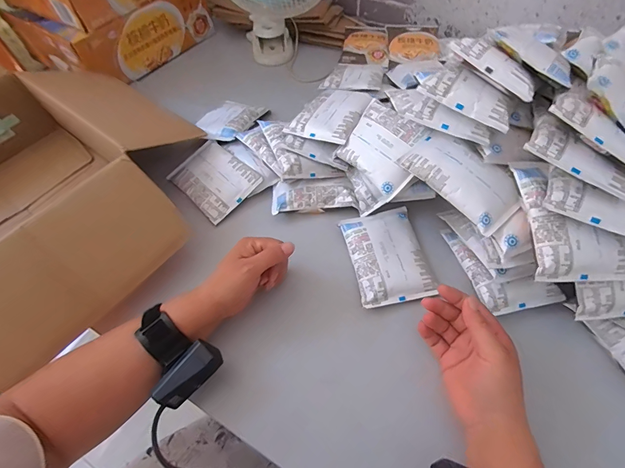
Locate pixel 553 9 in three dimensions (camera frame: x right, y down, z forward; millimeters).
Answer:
(427, -397, 608)

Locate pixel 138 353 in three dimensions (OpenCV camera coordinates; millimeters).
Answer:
(-180, 124, 371)

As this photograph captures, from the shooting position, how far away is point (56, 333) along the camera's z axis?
0.397m

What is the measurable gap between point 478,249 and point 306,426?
11.17 inches

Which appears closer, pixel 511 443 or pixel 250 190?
pixel 511 443

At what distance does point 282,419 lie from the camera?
14.66 inches

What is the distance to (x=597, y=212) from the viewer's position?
0.317 metres

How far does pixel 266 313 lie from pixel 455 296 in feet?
0.703

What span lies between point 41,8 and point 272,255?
2.375 ft

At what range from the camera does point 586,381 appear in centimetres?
38.0

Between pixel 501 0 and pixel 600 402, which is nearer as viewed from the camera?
pixel 600 402

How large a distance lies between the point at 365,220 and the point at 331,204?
2.14 inches

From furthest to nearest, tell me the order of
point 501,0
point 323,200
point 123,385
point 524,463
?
point 501,0 → point 323,200 → point 123,385 → point 524,463

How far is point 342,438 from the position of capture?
364mm

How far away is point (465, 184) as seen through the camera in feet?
1.220

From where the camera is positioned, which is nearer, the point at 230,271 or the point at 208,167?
the point at 230,271

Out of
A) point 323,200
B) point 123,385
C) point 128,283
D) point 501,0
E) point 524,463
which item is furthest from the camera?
point 501,0

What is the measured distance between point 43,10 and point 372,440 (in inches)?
36.66

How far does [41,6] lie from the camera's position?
68.5 cm

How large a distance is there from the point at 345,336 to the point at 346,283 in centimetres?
6.3

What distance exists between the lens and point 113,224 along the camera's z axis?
0.422 meters

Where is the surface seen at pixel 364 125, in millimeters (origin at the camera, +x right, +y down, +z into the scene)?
(70, -146, 470)

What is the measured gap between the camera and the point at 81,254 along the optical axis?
413 millimetres
